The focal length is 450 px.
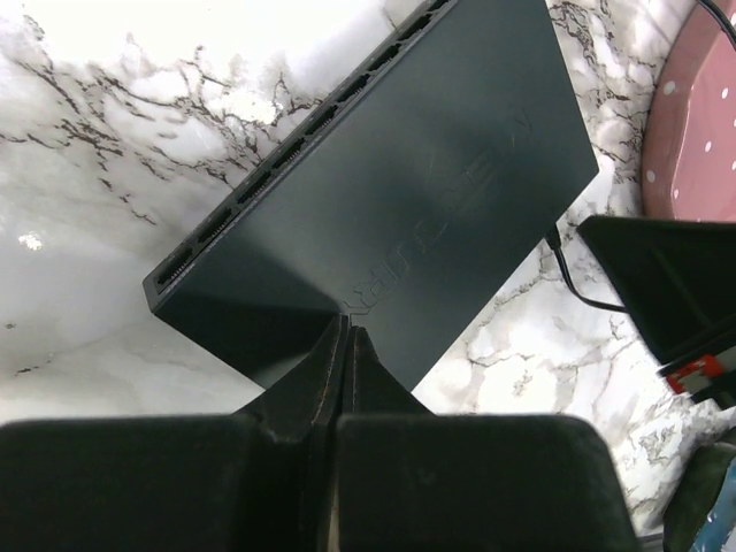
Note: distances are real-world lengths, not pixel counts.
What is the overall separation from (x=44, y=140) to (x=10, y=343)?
5.7 centimetres

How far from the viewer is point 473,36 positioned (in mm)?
139

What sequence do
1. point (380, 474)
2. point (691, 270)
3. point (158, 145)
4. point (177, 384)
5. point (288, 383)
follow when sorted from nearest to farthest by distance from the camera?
point (380, 474)
point (288, 383)
point (158, 145)
point (177, 384)
point (691, 270)

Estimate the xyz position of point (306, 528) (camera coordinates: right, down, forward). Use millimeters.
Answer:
(-10, 36, 66)

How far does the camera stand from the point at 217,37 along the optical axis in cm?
12.7

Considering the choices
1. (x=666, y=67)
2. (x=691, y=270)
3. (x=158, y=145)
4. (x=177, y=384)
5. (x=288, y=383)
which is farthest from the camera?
(x=666, y=67)

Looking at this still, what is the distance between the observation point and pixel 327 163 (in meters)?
0.131

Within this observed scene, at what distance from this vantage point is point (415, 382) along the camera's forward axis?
184 millimetres

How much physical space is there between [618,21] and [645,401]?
297 millimetres

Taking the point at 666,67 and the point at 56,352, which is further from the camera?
the point at 666,67

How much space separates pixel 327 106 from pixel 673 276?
0.159 m

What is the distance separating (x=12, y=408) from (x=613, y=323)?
0.316m

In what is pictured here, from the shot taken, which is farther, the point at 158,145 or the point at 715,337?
the point at 715,337

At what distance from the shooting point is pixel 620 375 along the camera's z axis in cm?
32.9

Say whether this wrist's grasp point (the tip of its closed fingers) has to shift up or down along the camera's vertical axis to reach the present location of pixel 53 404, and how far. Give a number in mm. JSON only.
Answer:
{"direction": "down", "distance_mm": 19}

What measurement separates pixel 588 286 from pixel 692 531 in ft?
1.228

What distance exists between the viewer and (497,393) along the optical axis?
0.256 metres

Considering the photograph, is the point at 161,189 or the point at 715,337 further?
the point at 715,337

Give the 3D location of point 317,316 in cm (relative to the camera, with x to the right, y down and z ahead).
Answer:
(-1.7, 1.1, 14.7)

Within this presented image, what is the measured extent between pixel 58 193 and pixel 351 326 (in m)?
0.093

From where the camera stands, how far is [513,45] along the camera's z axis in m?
0.148

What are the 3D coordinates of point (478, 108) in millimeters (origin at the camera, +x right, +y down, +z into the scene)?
(36, -58, 150)

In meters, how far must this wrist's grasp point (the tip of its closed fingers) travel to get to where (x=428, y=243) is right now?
0.043

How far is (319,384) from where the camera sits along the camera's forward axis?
3.74 inches

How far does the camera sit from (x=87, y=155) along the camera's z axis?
0.395ft

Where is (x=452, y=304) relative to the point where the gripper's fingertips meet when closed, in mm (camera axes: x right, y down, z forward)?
(38, -10, 28)

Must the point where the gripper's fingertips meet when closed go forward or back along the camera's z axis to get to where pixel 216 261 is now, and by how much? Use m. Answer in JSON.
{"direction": "back", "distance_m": 0.026}
